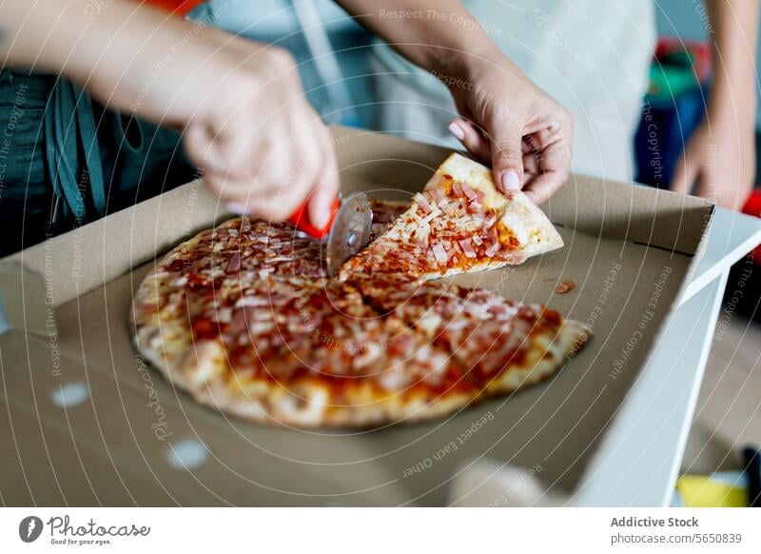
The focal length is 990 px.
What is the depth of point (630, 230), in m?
0.786
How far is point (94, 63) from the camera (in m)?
0.637
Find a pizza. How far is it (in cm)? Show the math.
Position in the image: (337, 329)
Edge pixels: (135, 314), (584, 341)
Span in the image = sqrt((584 - 135)^2 + (341 - 314)^2) = 450 px
True span: about 29.0 cm
Depth = focal length * true span / span in the image = 990 * 29.0 / 450 = 63.8 cm
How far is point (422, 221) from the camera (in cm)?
79.1
